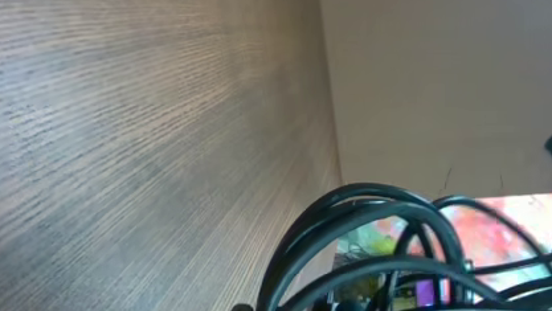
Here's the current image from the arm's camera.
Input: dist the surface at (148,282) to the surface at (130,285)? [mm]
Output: 16 millimeters
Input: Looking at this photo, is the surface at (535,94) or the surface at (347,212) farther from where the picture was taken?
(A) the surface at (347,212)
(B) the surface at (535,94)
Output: B
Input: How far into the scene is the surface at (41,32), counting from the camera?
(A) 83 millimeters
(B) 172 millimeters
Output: B
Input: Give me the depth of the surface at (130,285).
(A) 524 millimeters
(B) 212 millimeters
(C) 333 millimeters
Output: B
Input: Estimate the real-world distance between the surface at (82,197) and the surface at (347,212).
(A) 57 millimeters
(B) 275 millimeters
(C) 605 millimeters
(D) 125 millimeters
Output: D
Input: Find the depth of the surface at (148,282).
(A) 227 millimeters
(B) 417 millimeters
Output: A
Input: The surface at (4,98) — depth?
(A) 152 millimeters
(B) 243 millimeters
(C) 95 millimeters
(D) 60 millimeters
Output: A
